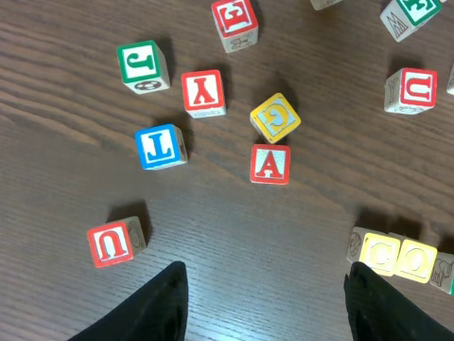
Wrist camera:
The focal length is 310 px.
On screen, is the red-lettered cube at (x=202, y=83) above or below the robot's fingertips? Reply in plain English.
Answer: The red-lettered cube at (x=202, y=83) appears above the robot's fingertips in the frame.
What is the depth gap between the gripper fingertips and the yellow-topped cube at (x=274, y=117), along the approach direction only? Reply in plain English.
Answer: Around 164 millimetres to go.
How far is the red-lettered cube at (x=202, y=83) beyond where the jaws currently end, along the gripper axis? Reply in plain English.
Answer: 173 millimetres along the approach axis.
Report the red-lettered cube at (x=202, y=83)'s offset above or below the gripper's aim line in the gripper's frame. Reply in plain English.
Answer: Move 28 millimetres up.
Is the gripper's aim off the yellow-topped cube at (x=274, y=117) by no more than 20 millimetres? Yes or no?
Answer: Yes
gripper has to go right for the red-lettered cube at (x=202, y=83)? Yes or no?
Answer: No
